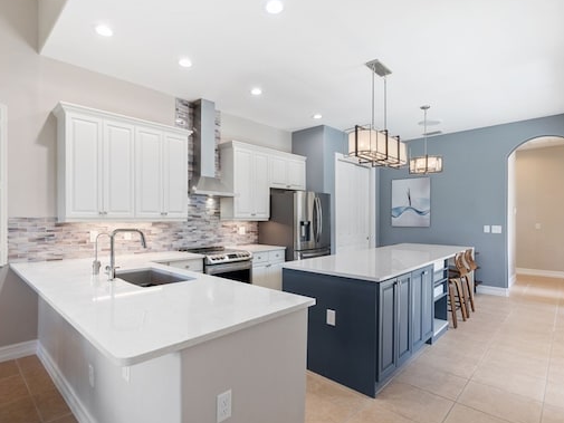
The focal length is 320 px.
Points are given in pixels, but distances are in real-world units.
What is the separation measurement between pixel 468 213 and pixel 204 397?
20.1 feet

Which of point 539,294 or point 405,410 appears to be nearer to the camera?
point 405,410

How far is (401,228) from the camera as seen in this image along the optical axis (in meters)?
7.02

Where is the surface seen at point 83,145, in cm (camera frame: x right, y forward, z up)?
(-197, 309, 65)

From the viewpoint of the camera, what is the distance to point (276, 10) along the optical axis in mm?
2513

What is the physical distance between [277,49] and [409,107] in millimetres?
2537

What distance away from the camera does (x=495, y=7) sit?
259 cm

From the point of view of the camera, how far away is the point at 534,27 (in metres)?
2.88

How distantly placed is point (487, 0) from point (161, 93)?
3.38 meters

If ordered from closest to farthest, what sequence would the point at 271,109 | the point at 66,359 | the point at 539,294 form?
1. the point at 66,359
2. the point at 271,109
3. the point at 539,294

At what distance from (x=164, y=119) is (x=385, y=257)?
3.13 m

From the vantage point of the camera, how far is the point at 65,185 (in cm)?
298

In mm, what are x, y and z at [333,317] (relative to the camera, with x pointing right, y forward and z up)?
(410, 2651, -867)

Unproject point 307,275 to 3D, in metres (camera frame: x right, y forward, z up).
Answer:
(0.22, 2.85, -0.56)

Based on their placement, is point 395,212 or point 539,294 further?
point 395,212

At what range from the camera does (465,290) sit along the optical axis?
4525 mm

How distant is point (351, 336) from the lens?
8.34 feet

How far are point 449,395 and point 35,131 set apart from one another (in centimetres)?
432

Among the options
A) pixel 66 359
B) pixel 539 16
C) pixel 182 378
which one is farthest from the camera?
pixel 539 16

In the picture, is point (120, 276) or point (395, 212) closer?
point (120, 276)

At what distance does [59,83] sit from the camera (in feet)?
10.6

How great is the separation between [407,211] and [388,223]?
493 mm

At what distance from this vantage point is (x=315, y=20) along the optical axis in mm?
2675
